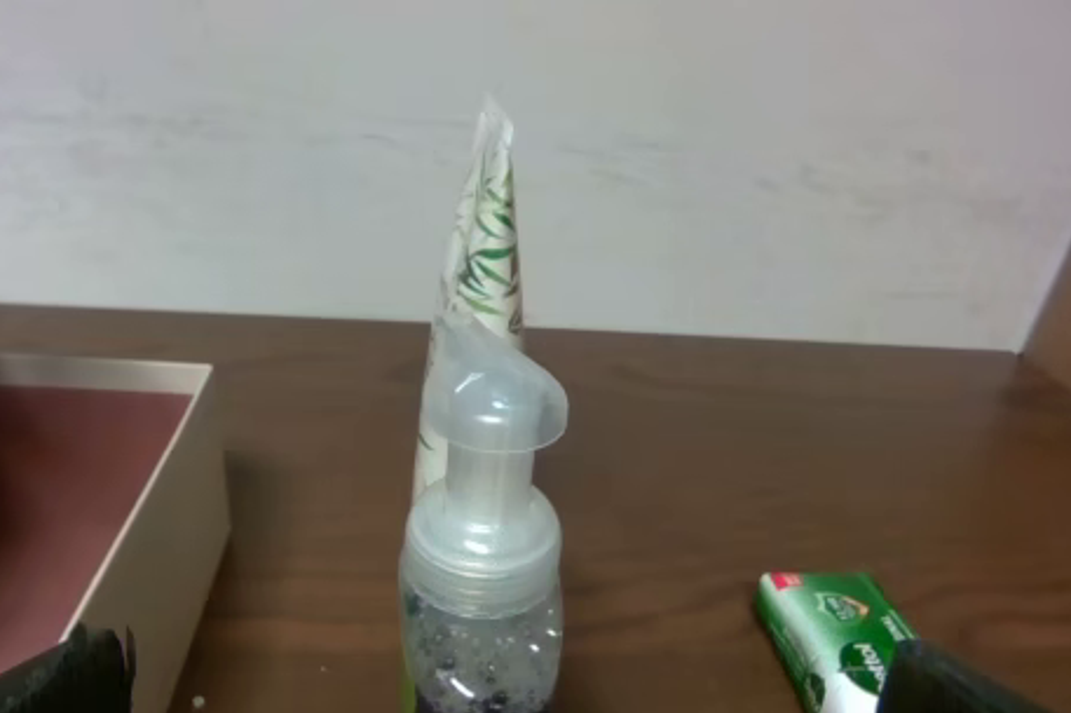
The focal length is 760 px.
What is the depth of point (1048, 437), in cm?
54.0
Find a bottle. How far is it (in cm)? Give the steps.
Location: (479, 561)
Opposite edges: (401, 578), (558, 582)
Span in pixels = sqrt((558 - 401)**2 + (582 - 578)**2) = 157 px
Physical span ~ 4.1 cm
Distance from the camera = focal length * physical span / span in pixels = 760 * 4.1 / 157 = 19.8 cm
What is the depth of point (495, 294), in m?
0.26
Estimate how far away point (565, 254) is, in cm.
59.2
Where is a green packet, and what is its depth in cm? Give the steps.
Location: (833, 622)
Opposite edges: (793, 685), (908, 627)
Span in pixels = sqrt((908 - 793)**2 + (685 - 627)**2) = 129 px
Physical span ~ 5.4 cm
Distance from the camera = focal length * physical span / span in pixels = 760 * 5.4 / 129 = 31.8 cm
